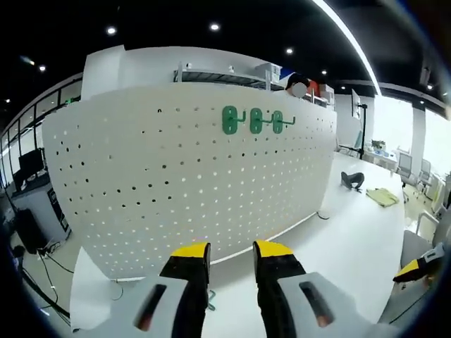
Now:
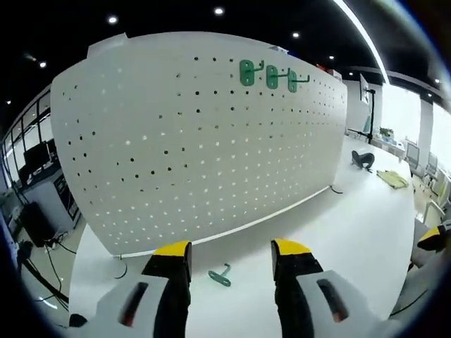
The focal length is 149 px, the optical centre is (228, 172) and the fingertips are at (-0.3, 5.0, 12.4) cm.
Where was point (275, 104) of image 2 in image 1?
[259, 148]
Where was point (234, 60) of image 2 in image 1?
[216, 109]
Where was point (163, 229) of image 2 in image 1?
[150, 253]
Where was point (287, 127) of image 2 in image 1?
[271, 166]
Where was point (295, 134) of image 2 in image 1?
[280, 172]
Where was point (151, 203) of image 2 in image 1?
[139, 230]
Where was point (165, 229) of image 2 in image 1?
[152, 253]
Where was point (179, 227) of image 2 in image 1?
[165, 252]
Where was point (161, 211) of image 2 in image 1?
[149, 237]
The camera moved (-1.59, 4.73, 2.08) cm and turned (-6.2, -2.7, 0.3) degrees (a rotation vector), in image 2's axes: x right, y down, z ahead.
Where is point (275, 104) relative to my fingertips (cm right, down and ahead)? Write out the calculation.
Match in image 1: (259, 148)
Lens distortion: too large to triangulate
Depth ~ 23.4 cm
Right of the camera ~ 8.1 cm
Down from the camera ~ -11.9 cm
From the fingertips = (right, down, depth) - fingertips = (8.1, -11.9, 23.4) - (-0.3, 5.0, 12.4) = (8.4, -16.9, 11.0) cm
Between the fingers? no
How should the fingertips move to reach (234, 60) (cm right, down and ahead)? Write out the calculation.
Match in image 1: (216, 109)
Lens distortion: too large to triangulate
Depth ~ 17.5 cm
Right of the camera ~ 0.8 cm
Down from the camera ~ -16.5 cm
From the fingertips = (right, down, depth) - fingertips = (0.8, -16.5, 17.5) - (-0.3, 5.0, 12.4) = (1.1, -21.5, 5.1) cm
Between the fingers? no
